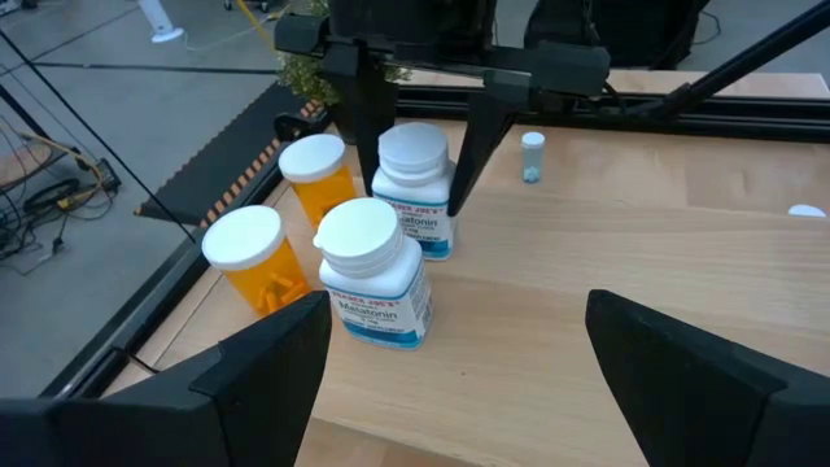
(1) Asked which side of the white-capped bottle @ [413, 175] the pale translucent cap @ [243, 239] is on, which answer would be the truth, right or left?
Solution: left
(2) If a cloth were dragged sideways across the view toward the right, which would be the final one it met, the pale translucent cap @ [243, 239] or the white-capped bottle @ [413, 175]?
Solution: the white-capped bottle
